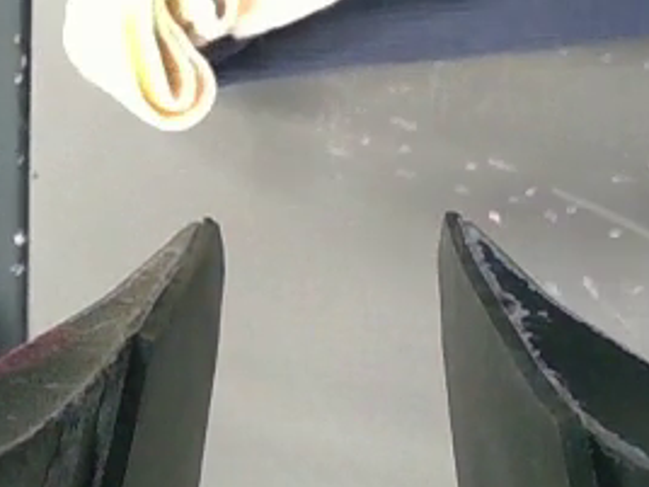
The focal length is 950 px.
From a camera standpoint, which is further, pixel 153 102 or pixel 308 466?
pixel 308 466

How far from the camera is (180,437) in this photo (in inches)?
4.62

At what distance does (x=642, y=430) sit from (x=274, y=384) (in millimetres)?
208

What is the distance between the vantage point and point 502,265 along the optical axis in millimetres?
125

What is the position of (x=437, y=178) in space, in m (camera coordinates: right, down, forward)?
(0.029, -0.017, 0.241)

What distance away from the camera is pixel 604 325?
238mm

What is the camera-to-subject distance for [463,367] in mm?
124

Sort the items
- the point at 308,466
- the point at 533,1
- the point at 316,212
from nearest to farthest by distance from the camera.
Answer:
the point at 533,1, the point at 316,212, the point at 308,466

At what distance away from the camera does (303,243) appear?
261 mm

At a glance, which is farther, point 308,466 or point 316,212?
point 308,466

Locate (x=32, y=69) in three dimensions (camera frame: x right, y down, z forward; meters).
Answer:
(-0.085, -0.051, 0.275)

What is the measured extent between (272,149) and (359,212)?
0.029 m

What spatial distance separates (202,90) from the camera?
0.685 feet

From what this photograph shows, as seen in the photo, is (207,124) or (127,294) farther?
(207,124)

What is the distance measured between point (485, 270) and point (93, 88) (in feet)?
0.583

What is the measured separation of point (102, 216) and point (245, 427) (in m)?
0.075

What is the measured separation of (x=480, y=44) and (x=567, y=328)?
0.126 metres

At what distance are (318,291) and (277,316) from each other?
1.5 cm

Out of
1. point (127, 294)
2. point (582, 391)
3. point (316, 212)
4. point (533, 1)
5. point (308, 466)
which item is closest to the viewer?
point (582, 391)

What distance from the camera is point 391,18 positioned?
21.9 centimetres

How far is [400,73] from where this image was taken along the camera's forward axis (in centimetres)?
23.5

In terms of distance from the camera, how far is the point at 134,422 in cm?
9.0

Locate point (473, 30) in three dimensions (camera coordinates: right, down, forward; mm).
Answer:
(34, -49, 213)
